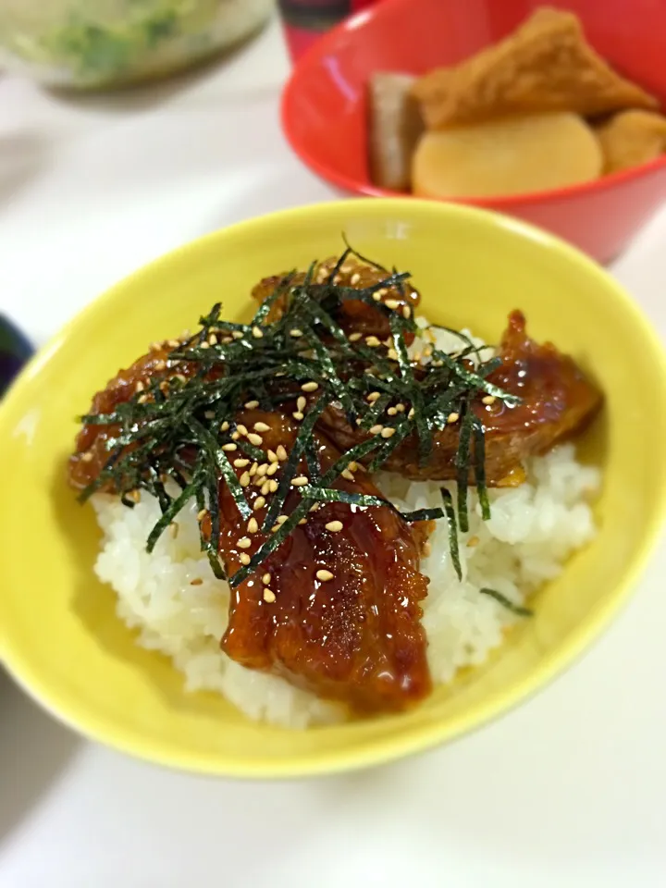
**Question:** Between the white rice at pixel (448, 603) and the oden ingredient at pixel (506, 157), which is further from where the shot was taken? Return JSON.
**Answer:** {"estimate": "oden ingredient"}

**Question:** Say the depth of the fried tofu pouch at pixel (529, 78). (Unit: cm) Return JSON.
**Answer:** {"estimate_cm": 34.8}

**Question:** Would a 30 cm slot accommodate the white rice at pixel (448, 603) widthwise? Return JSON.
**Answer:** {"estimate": true}

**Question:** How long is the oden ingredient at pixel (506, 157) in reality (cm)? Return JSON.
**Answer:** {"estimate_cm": 5.7}

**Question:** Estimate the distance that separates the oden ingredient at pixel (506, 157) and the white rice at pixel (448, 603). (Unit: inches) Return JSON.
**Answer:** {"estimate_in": 5.9}

